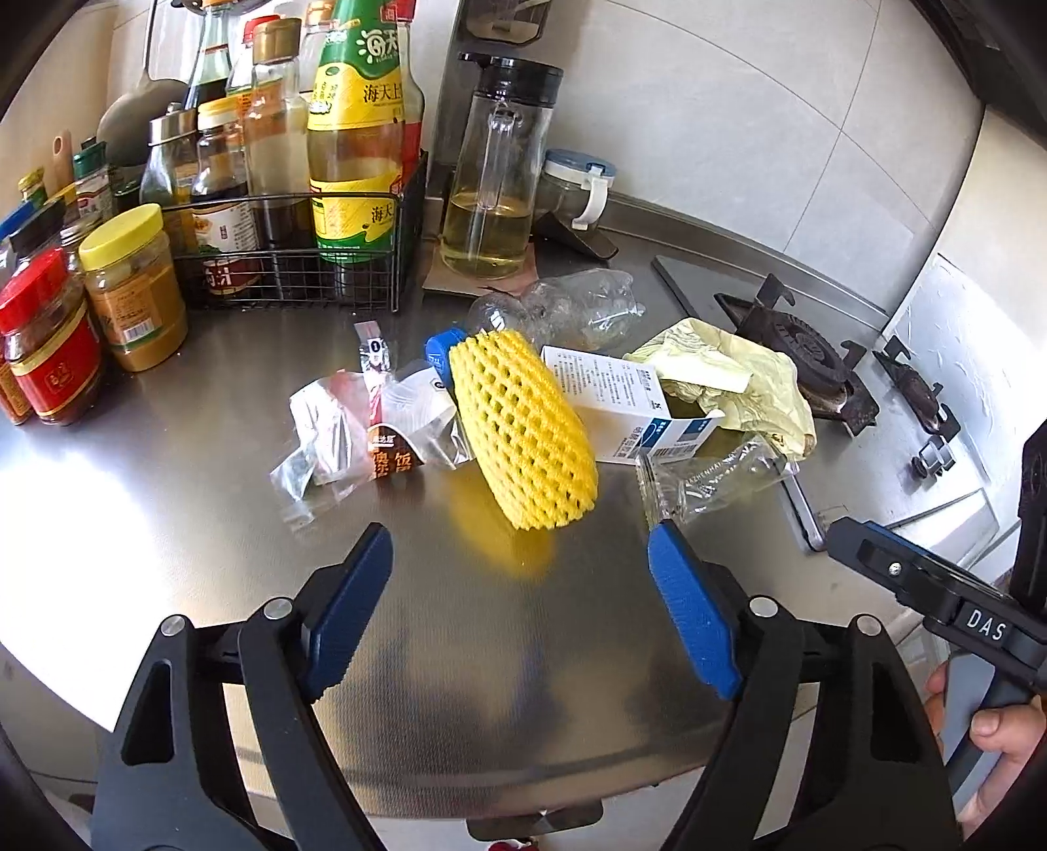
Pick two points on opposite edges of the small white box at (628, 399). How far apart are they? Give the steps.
Real size ≈ 5.8 cm
Opposite edges: (617, 462), (636, 363)
Size in pixels = √((636 - 617)² + (462 - 363)²) = 101 px
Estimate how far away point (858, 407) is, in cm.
30.1
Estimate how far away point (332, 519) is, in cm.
17.3
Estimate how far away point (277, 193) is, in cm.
20.9
